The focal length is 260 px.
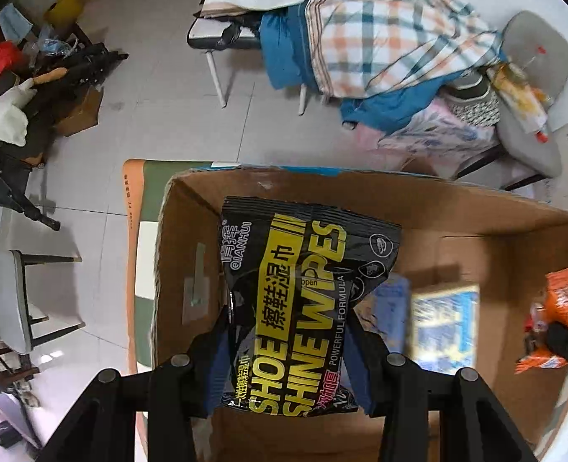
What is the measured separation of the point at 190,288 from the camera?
0.507 feet

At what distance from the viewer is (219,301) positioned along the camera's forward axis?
210mm

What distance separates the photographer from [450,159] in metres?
0.897

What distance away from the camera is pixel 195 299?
16.3 cm

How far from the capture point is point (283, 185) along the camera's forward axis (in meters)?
0.133

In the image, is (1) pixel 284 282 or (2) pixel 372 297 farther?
(2) pixel 372 297

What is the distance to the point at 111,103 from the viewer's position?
1050 mm

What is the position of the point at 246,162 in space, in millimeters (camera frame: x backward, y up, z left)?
(-991, 274, 147)

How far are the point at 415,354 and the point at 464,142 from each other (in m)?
0.865

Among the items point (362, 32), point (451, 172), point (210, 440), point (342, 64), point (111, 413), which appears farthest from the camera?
point (451, 172)

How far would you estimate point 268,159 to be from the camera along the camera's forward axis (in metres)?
0.991

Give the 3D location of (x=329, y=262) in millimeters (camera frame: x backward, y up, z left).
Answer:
(-98, -12, -17)

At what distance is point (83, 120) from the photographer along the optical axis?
98.2 cm

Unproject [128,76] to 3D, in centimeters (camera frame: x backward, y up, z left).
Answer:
(-106.8, 88.4, 87.7)

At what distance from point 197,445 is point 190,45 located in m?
0.929

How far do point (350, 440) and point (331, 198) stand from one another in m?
0.242

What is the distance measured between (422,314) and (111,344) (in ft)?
4.126

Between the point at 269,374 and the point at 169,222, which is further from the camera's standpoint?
the point at 169,222

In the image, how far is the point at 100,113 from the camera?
3.431 ft

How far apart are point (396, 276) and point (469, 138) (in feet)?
2.680

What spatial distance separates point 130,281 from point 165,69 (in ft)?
4.294

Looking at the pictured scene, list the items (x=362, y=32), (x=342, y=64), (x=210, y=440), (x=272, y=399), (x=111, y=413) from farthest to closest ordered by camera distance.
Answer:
(x=342, y=64), (x=362, y=32), (x=210, y=440), (x=272, y=399), (x=111, y=413)

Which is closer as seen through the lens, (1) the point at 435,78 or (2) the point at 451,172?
(1) the point at 435,78
